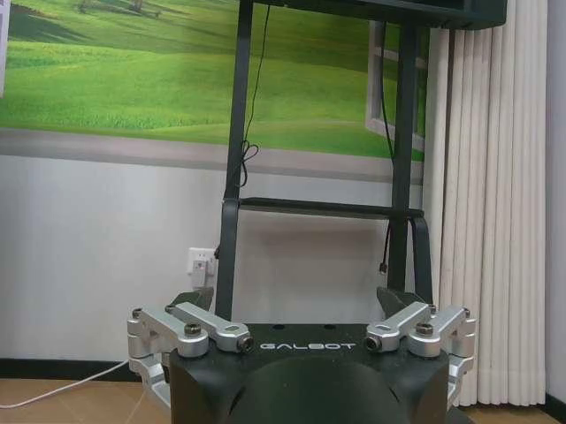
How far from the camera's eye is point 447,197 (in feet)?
3.446

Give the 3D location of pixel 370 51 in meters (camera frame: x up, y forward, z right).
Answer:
(0.564, 1.184, 0.318)

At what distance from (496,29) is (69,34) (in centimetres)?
135.4

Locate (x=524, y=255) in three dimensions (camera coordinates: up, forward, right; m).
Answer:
(-0.126, 1.056, 0.759)

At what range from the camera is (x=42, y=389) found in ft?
3.264

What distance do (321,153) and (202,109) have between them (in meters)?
0.415

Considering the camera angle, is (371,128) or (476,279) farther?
(371,128)

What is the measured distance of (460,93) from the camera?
1.064m

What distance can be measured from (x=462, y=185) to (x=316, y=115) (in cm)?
51.3

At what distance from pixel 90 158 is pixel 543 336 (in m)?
1.518

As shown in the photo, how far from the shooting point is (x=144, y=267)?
3.605ft

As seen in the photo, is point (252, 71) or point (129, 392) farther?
point (252, 71)

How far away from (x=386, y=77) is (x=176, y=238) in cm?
89.6

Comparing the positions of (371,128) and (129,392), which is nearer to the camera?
(129,392)

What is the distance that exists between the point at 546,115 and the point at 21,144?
1.675 metres

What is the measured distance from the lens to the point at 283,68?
3.784ft

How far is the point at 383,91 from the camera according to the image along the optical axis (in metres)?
1.185

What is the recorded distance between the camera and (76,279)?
1078 mm

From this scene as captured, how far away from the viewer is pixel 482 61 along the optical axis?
1073mm

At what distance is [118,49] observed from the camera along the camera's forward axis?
1.105 m

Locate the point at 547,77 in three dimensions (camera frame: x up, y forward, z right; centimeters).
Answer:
(44.8, 111.2, 87.4)
